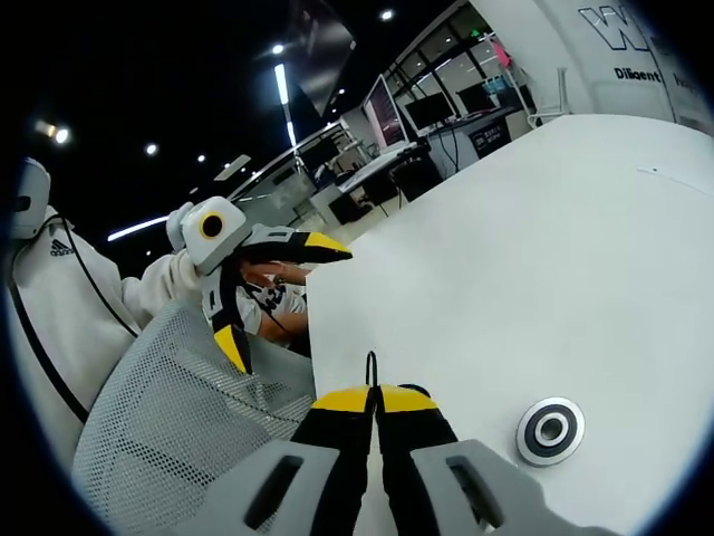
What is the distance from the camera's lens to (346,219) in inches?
154.68

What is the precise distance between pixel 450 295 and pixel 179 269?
0.346m

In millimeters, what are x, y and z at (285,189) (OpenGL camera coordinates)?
(-1937, 1996, -5068)

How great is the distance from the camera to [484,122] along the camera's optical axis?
156.1 centimetres

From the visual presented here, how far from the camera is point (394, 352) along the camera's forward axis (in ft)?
0.706

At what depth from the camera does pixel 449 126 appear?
1863mm

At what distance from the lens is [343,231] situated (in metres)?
3.752

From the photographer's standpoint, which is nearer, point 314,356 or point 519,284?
point 519,284

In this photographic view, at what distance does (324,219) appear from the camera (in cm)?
404.0

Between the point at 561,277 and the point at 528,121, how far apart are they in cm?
168.4

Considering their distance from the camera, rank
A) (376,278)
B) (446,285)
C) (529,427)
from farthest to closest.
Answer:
(376,278) → (446,285) → (529,427)

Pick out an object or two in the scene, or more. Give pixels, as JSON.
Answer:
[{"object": "ring", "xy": [373, 365]}, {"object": "wheel", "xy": [550, 429]}, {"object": "mesh chair", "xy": [167, 413]}]

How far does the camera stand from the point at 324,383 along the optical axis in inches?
9.05

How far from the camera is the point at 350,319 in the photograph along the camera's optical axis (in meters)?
0.299

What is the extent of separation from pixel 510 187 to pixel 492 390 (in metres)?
0.357

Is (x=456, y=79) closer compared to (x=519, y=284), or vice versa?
(x=519, y=284)

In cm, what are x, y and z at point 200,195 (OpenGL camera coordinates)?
(-371.9, 173.9, -408.0)

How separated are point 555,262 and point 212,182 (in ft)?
18.460
